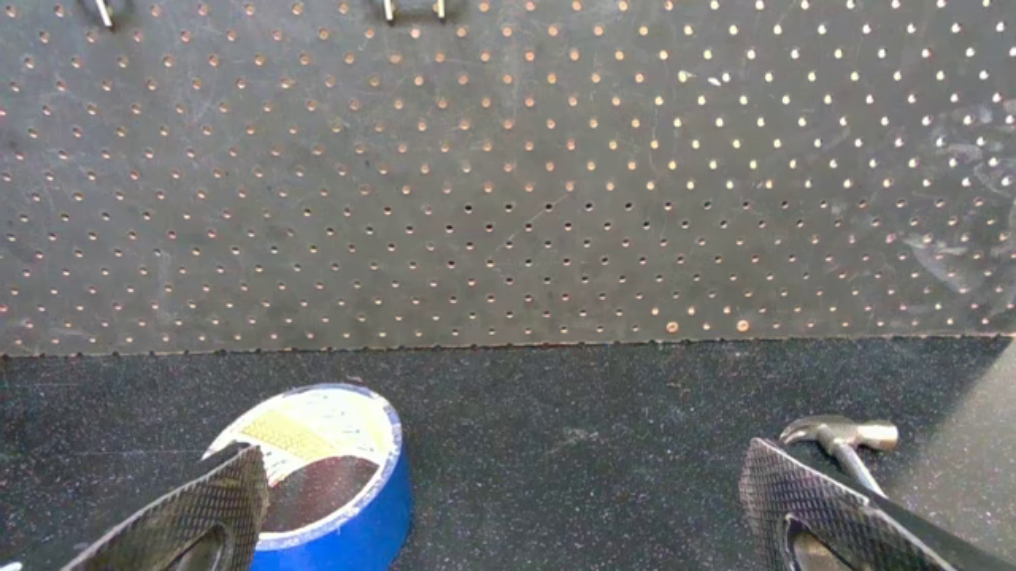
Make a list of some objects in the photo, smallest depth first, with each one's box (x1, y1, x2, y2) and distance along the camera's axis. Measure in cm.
blue tape roll: [233, 384, 413, 571], 21.9 cm
metal claw hammer: [779, 416, 899, 496], 28.3 cm

